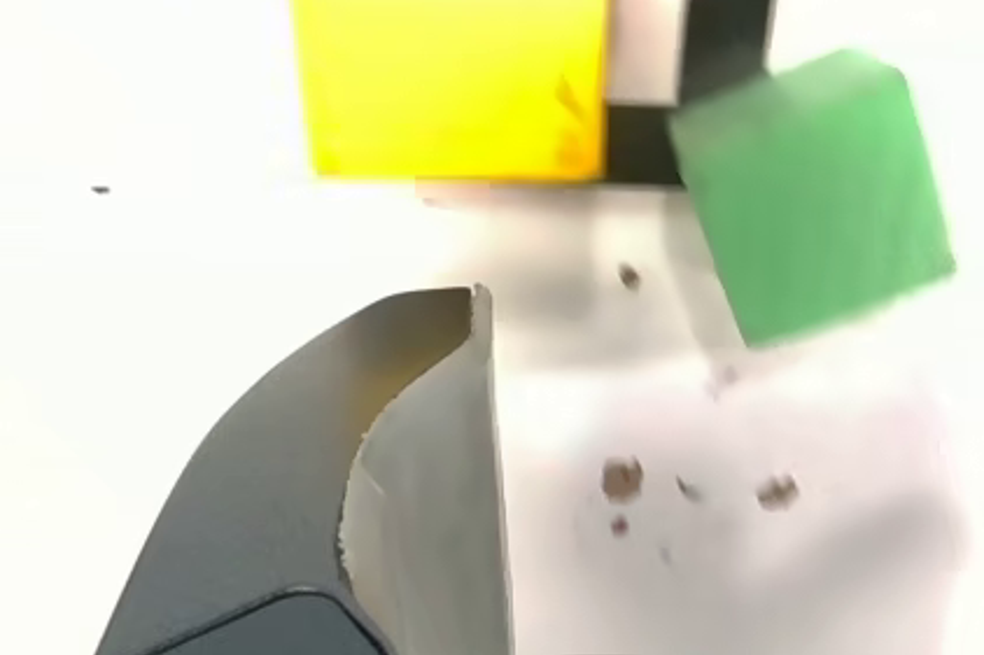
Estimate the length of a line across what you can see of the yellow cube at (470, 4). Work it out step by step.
True size: about 4.1 cm
Edge pixels: (290, 4), (614, 4)
Size in the image = 614 - 290 = 324 px
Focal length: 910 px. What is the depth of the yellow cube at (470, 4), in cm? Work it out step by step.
Distance = focal length * true size / size in the image = 910 * 4.1 / 324 = 11.5 cm
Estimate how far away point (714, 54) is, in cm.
18.8
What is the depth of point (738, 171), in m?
0.158
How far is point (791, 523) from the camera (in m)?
0.238
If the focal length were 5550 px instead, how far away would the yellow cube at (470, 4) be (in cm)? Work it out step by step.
Distance = focal length * true size / size in the image = 5550 * 4.1 / 324 = 70.2 cm
